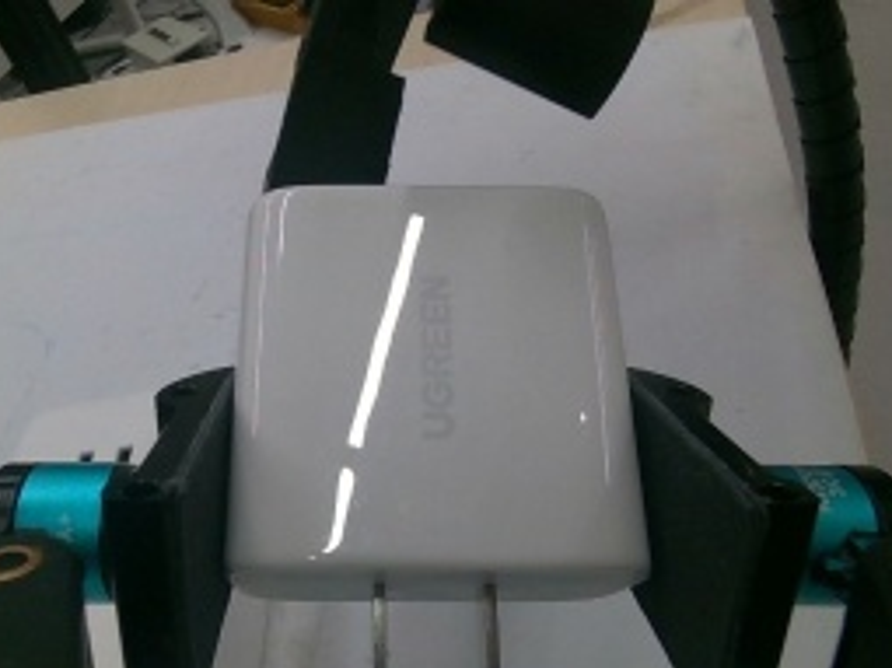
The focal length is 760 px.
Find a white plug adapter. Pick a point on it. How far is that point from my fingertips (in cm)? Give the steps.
Where the fingertips would meet: pixel (421, 470), depth ≈ 11.4 cm
White plug adapter: pixel (435, 477), depth ≈ 7.7 cm
Ahead = object depth - fingertip depth = 7.7 - 11.4 = -3.7 cm
Right of the fingertips ≈ -0.2 cm
Down from the fingertips ≈ -0.2 cm
Straight-line distance = √(ahead² + right² + down²) = √((-3.7)² + (-0.2)² + (-0.2)²) = 3.7 cm
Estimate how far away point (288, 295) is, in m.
0.086
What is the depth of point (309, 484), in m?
0.077
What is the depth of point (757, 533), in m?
0.063
